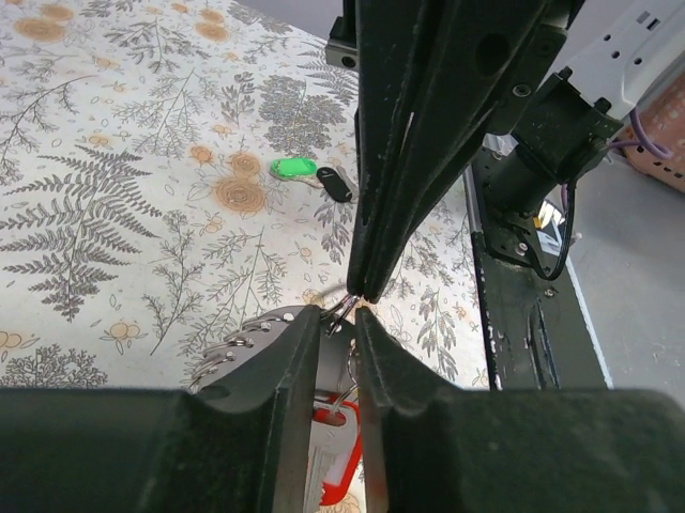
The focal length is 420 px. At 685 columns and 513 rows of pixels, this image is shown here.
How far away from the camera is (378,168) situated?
11.8 centimetres

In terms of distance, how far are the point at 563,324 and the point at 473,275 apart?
9.9cm

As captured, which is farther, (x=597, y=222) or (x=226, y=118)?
(x=597, y=222)

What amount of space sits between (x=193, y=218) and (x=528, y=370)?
0.994ft

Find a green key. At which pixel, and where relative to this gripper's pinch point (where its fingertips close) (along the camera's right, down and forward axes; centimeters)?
[292,169], offset (-4.6, -10.7, 24.6)

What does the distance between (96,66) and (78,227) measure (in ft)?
0.657

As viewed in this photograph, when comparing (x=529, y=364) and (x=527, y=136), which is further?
(x=527, y=136)

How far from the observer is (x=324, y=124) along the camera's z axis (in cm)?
47.0

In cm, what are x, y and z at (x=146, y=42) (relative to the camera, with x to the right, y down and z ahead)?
(-21.4, -23.7, 44.3)

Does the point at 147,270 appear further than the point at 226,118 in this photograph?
No

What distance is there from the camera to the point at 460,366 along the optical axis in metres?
0.330

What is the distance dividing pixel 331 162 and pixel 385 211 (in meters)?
0.321

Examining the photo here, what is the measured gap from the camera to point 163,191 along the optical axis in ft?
1.080

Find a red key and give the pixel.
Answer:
(339, 448)

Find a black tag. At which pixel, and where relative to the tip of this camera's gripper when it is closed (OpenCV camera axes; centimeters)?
[335, 185], offset (-0.5, -9.3, 25.7)

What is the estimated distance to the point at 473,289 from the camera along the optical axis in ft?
1.285

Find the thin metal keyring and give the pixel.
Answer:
[347, 307]

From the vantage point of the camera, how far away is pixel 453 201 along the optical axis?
469 millimetres

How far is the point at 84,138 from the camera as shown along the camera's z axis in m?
0.333

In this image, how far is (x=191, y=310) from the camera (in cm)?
27.7

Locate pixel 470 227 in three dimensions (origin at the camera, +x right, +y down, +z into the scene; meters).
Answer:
(0.136, -0.038, 0.452)
